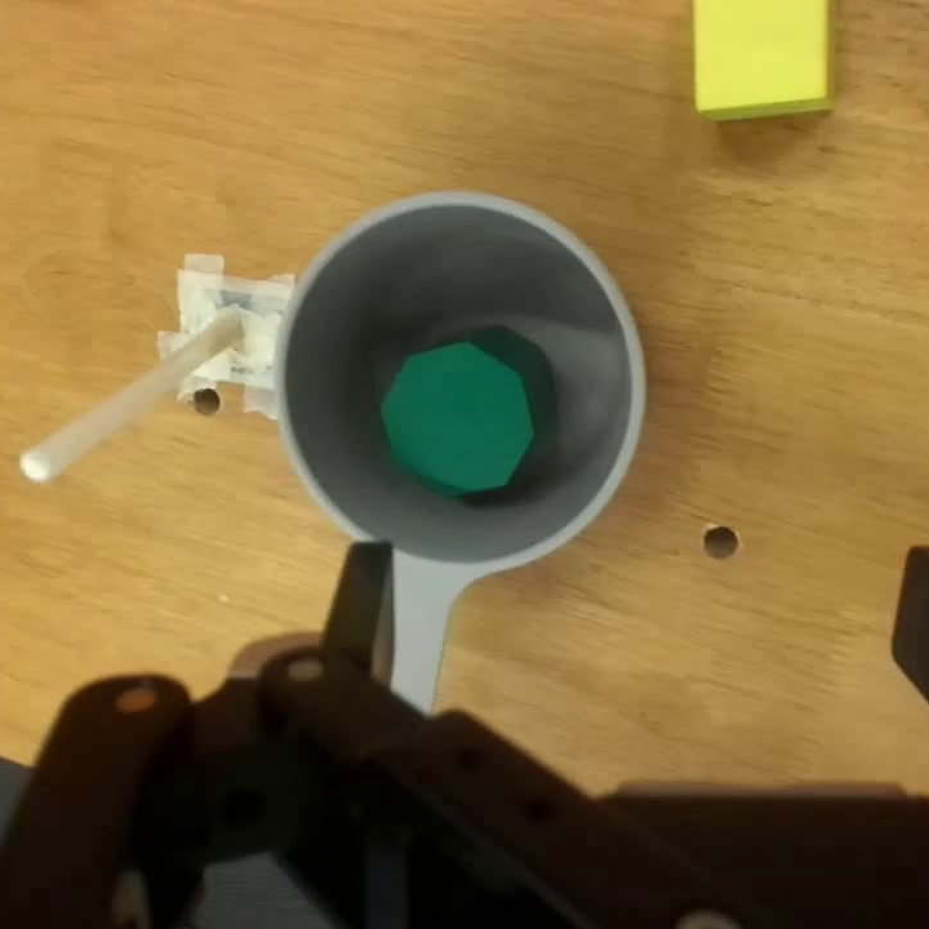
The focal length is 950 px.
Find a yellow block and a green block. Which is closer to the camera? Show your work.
Yellow block: pixel (758, 36), depth ≈ 20.7 cm
Green block: pixel (471, 391), depth ≈ 22.8 cm
Comparison: 20.7 < 22.8
Closer to the camera: yellow block
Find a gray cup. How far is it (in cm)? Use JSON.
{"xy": [454, 262], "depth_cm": 24.4}
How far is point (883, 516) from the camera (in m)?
0.26
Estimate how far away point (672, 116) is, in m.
0.24
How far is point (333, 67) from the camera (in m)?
0.26
